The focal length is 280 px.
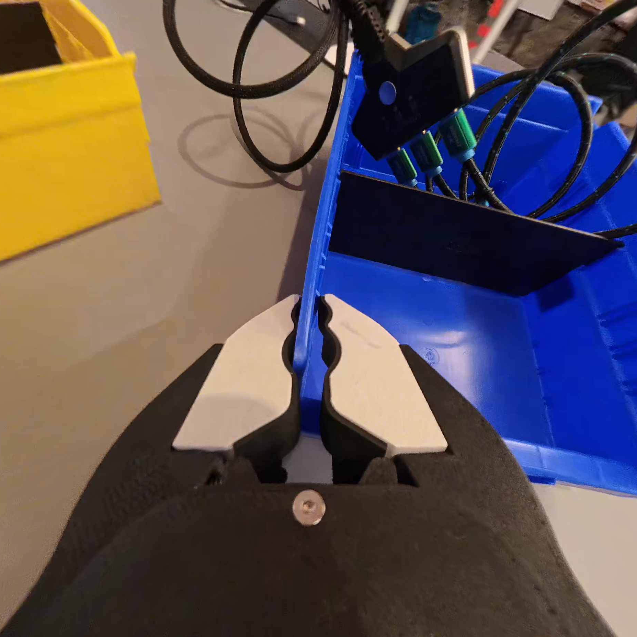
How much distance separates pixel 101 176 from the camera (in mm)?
194

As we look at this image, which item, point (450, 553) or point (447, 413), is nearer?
point (450, 553)

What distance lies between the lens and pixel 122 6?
1.245 feet

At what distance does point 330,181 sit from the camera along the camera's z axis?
0.15 metres

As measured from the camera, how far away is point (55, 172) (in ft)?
0.57

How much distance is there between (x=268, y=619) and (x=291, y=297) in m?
0.10

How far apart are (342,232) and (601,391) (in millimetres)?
204

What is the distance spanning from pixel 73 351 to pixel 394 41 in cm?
28.5

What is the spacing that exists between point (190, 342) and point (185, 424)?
13.6cm

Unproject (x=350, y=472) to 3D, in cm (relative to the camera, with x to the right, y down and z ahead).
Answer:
(1.9, 9.3, 16.8)

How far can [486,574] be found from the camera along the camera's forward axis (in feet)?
0.14

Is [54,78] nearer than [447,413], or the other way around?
[447,413]

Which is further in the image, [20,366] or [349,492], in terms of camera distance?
[20,366]

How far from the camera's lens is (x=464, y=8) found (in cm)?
292.0

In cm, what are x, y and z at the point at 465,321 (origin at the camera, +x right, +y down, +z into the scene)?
(12.4, 0.2, 23.6)

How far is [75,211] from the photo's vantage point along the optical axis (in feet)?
0.66

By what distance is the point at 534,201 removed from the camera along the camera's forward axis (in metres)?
0.27
